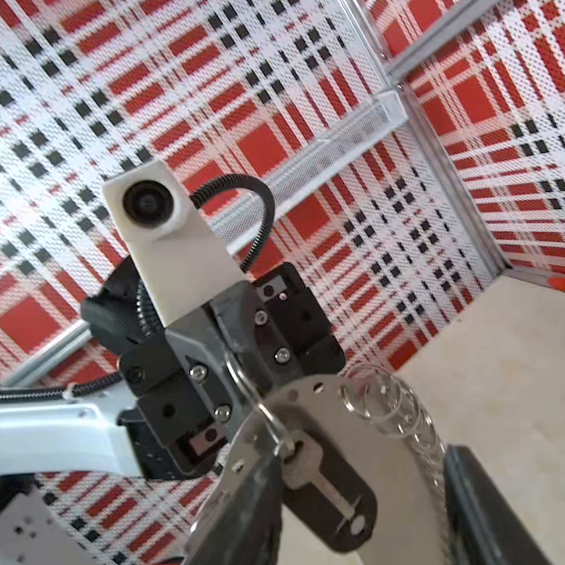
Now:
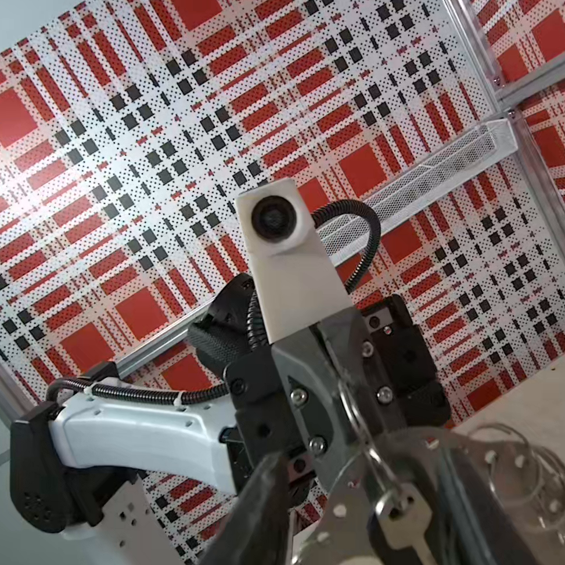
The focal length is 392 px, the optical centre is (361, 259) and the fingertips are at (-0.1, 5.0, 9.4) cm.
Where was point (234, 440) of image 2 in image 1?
[134, 420]
